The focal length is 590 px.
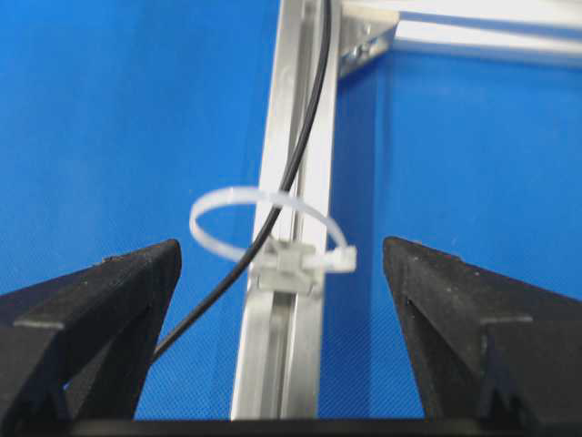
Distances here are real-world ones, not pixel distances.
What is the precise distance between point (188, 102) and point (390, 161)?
101 mm

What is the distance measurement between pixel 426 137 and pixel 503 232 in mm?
57

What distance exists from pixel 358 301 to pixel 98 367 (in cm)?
14.5

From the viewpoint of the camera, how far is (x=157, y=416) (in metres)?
0.218

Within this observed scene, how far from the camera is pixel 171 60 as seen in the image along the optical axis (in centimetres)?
29.7

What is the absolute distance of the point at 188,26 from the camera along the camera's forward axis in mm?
308

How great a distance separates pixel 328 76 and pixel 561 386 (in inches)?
8.43

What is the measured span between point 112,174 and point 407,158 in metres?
0.135

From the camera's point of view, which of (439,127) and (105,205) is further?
(439,127)

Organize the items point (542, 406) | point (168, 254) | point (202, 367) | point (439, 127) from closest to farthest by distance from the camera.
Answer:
point (542, 406)
point (168, 254)
point (202, 367)
point (439, 127)

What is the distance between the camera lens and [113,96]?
284 mm

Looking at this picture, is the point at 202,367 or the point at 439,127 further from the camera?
the point at 439,127

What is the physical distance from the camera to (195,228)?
193 mm

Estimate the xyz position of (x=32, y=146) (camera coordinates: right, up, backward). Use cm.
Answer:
(-11.6, 3.7, -26.9)

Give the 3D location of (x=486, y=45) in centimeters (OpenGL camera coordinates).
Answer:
(10.0, 9.1, -29.6)

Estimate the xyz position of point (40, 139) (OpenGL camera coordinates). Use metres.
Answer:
(-0.113, 0.040, -0.270)

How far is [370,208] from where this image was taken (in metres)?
0.263

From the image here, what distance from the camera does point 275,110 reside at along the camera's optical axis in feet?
0.827

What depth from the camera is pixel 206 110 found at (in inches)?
11.17

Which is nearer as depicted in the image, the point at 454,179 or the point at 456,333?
the point at 456,333

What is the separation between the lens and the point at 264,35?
309 millimetres

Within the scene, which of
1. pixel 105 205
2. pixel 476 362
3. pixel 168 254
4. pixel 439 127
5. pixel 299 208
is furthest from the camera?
pixel 439 127

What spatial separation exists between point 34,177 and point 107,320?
0.185 m
